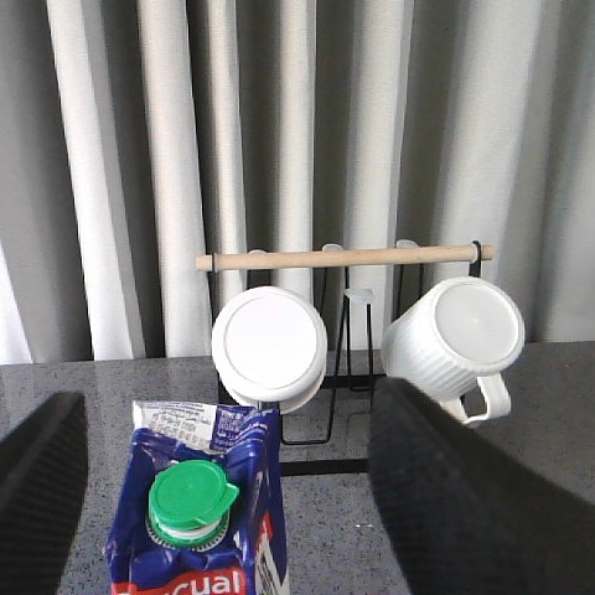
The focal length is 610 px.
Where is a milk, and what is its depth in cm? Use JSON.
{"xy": [198, 508], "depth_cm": 22.1}
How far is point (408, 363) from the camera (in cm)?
47.3
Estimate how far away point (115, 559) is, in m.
0.218
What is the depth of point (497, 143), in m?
0.601
